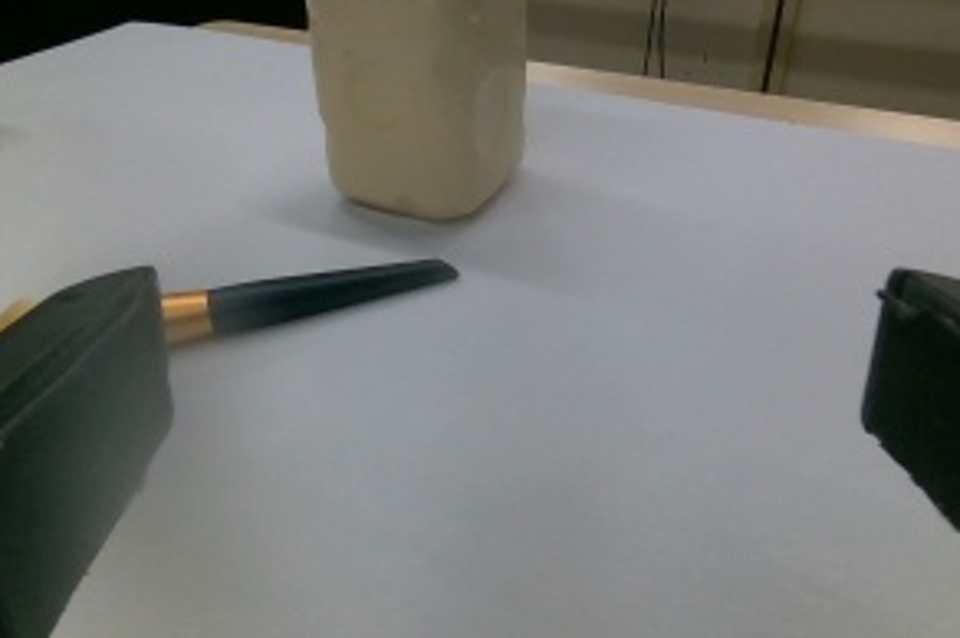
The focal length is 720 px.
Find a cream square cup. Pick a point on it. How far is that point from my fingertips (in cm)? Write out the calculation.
Where the fingertips would meet: pixel (505, 284), depth: about 11.2 cm
Cream square cup: pixel (412, 4), depth: about 27.7 cm
Ahead = object depth - fingertip depth = 27.7 - 11.2 = 16.5 cm
Right of the fingertips: about -2.3 cm
Down from the fingertips: about -9.9 cm
Straight-line distance = sqrt(ahead^2 + right^2 + down^2) = sqrt(16.5^2 + (-2.3)^2 + (-9.9)^2) = 19.4 cm
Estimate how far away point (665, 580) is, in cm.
18.0
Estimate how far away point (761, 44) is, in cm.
141.3
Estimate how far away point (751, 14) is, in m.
1.39
